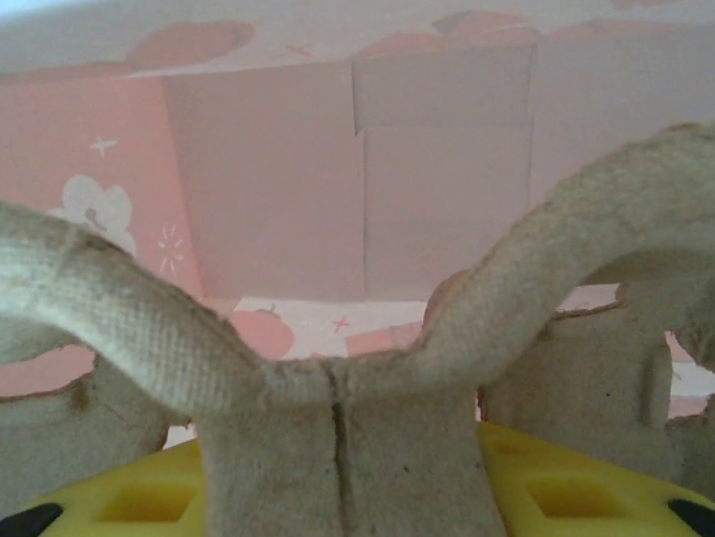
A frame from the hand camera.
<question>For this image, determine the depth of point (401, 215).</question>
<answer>7.9 inches</answer>
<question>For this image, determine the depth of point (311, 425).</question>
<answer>2.3 inches</answer>
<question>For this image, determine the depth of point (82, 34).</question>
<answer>7.3 inches</answer>
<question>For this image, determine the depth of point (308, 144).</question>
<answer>7.6 inches</answer>
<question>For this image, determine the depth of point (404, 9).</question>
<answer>6.6 inches</answer>
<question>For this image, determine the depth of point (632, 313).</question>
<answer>3.4 inches</answer>
